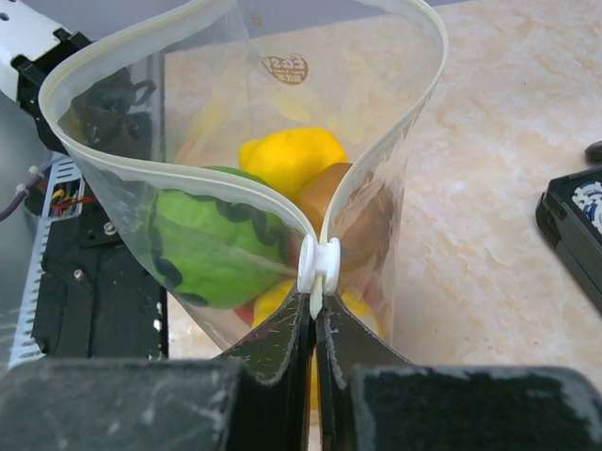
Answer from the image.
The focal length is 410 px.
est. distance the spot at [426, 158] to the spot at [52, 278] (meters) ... 0.404
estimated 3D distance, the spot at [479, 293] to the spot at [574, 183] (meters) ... 0.134
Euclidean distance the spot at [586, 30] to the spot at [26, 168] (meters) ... 0.786
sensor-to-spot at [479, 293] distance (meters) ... 0.355
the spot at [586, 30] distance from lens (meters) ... 0.575
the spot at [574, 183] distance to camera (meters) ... 0.355
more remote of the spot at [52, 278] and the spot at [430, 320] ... spot at [52, 278]
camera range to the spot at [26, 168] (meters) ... 0.500
